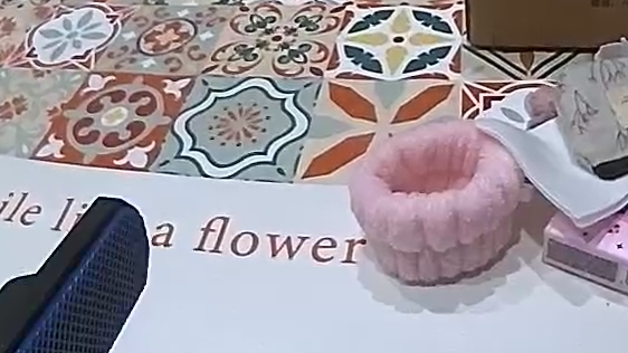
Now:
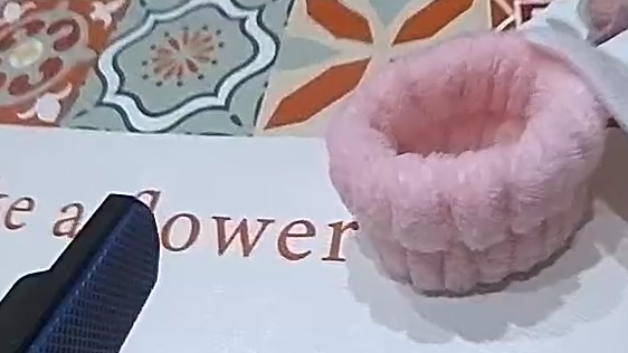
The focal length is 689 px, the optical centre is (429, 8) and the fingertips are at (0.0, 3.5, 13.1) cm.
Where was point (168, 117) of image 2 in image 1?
[231, 168]
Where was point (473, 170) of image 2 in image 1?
[436, 202]
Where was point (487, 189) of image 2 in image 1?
[444, 214]
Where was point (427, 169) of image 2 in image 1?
[409, 201]
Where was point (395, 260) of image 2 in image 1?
[388, 260]
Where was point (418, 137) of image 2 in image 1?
[405, 184]
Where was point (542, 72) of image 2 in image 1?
[484, 146]
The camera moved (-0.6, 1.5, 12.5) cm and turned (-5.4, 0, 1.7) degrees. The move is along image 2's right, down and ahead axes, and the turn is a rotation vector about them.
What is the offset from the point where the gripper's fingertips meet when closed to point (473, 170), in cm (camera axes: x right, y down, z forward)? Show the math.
In image 1: (436, 202)
Lens distortion: too large to triangulate
Depth by eye: about 17.1 cm
Right of the camera = (x - centre x) * depth / focal length = (473 - 429) * 17.1 / 689 = 1.1 cm
Down from the camera = (y - centre y) * depth / focal length = (170 - 8) * 17.1 / 689 = 4.0 cm
Offset = (right, down, depth) - fingertips = (1.1, 4.0, 17.1) - (0.0, 3.5, 13.1) = (1.1, 0.5, 4.0) cm
Between the fingers? no
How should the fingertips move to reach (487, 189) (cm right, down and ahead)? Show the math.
In image 1: (444, 214)
Lens distortion: too large to triangulate
Depth by eye: about 16.8 cm
Right of the camera = (x - centre x) * depth / focal length = (487 - 429) * 16.8 / 689 = 1.4 cm
Down from the camera = (y - centre y) * depth / focal length = (189 - 8) * 16.8 / 689 = 4.4 cm
Offset = (right, down, depth) - fingertips = (1.4, 4.4, 16.8) - (0.0, 3.5, 13.1) = (1.4, 0.9, 3.7) cm
Between the fingers? no
